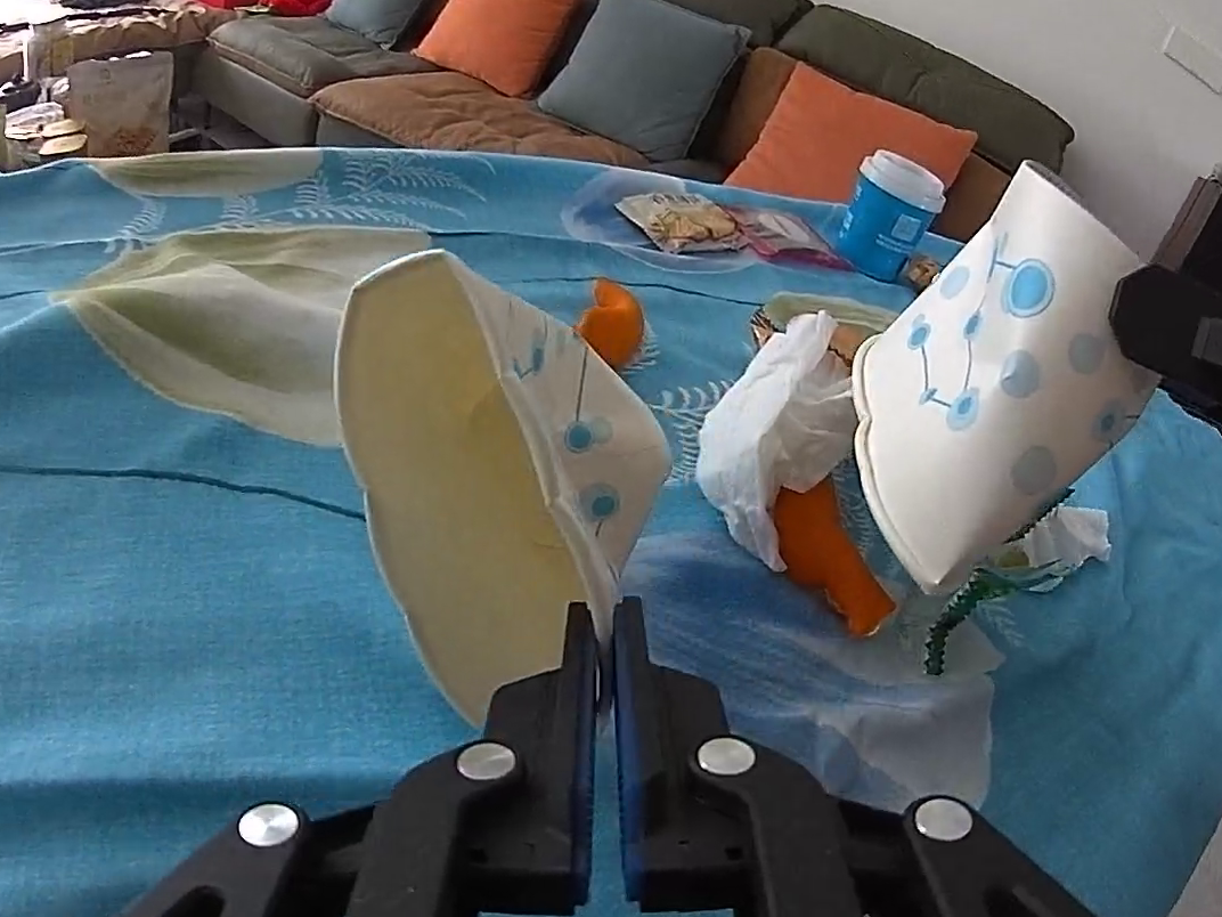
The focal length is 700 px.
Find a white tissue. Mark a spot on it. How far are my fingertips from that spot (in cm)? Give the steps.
Where the fingertips would meet: pixel (599, 624), depth ≈ 13.1 cm
White tissue: pixel (784, 423), depth ≈ 19.9 cm
Forward = object depth - fingertip depth = 19.9 - 13.1 = 6.8 cm
Right of the fingertips ≈ 5.3 cm
Down from the fingertips ≈ -4.0 cm
Straight-line distance = sqrt(forward^2 + right^2 + down^2) = sqrt(6.8^2 + 5.3^2 + (-4.0)^2) = 9.5 cm
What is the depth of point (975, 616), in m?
0.222
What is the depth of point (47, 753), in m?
0.101
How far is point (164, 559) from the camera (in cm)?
14.9
